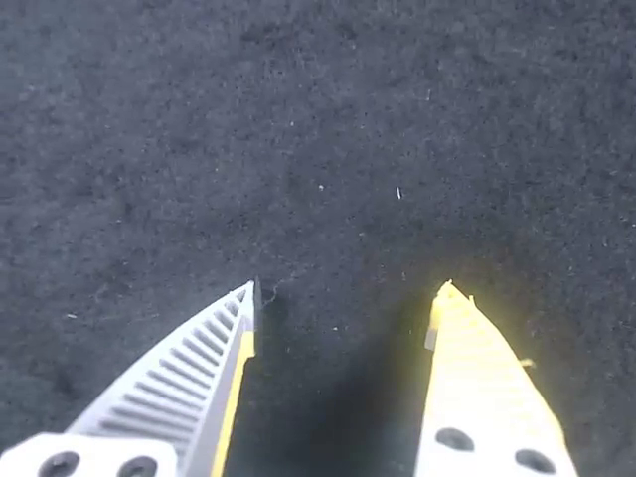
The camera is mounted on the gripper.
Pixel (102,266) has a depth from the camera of 12.3cm.
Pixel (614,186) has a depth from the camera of 14.2cm.
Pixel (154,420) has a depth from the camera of 7.9cm.
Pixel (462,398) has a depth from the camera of 8.3cm.
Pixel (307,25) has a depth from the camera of 12.2cm.
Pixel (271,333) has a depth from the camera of 13.1cm.
